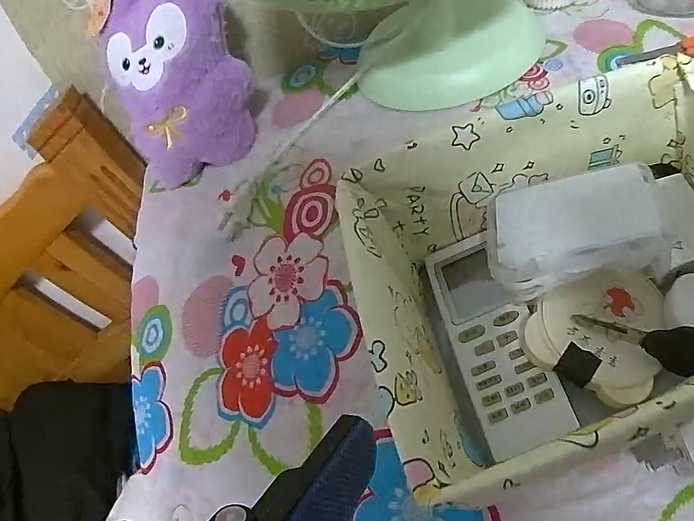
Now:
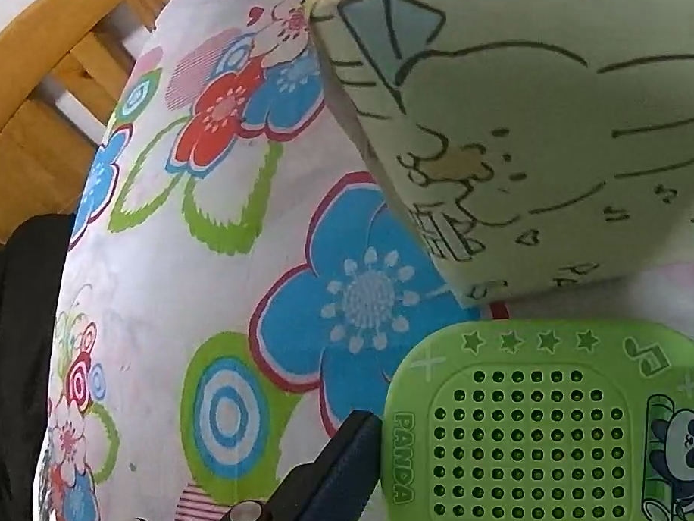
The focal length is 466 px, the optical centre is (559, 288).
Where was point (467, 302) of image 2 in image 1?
[474, 509]
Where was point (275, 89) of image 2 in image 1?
[291, 355]
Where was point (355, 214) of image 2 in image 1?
[391, 459]
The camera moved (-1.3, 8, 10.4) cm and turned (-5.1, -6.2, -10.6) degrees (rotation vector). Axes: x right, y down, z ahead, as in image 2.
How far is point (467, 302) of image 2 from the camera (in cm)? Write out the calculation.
Same point in image 1: (474, 509)
Lens distortion: too large to triangulate
Depth ≈ 12.1 cm
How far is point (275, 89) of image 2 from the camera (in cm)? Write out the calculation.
Same point in image 1: (291, 355)
Lens distortion: too large to triangulate
Depth ≈ 17.0 cm
